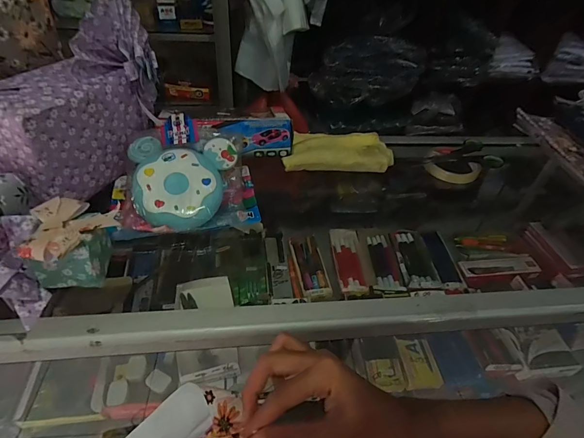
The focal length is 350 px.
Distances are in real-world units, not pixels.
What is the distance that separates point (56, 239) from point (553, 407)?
46.5 centimetres

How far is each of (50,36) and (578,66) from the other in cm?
158.0

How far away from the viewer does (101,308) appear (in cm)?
54.3

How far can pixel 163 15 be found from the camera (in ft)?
3.30

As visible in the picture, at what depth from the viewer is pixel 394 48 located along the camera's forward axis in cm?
111.8

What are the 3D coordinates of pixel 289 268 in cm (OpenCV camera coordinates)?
(-0.4, 9.4, 66.5)

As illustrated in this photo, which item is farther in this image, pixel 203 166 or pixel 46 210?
pixel 203 166

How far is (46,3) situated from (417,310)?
1.906ft

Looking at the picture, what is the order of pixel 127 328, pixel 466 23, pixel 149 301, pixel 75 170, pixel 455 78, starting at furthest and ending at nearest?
pixel 455 78 > pixel 466 23 > pixel 149 301 > pixel 75 170 > pixel 127 328

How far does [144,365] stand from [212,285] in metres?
0.15

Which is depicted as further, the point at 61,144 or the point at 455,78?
the point at 455,78

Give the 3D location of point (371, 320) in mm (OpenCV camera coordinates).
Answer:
(86, 110, 375)

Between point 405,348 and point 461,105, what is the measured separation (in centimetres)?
105.3

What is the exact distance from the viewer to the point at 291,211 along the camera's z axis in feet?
5.51

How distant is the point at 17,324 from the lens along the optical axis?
0.33 metres

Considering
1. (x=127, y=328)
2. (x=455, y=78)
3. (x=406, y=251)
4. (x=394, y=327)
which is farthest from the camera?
(x=455, y=78)

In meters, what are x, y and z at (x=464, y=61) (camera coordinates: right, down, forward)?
(0.579, -0.528, 1.164)

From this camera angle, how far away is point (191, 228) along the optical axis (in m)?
0.42

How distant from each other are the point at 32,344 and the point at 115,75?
1.070ft

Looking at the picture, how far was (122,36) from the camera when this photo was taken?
1.485ft

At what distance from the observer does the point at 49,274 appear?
34.2cm

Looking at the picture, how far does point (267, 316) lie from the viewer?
37.4cm
